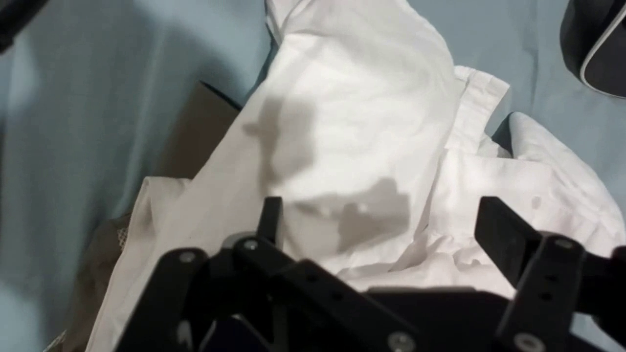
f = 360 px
[request] What's the distance from my viewpoint to the point at (169, 79) (centimeters)? Reply in plain English.
[reply] 26.9 cm or so.
[request] Which of the white cloth at (362, 83) and the point at (441, 311) is the camera farther from? Reply in plain English.
[reply] The white cloth at (362, 83) sits farther back.
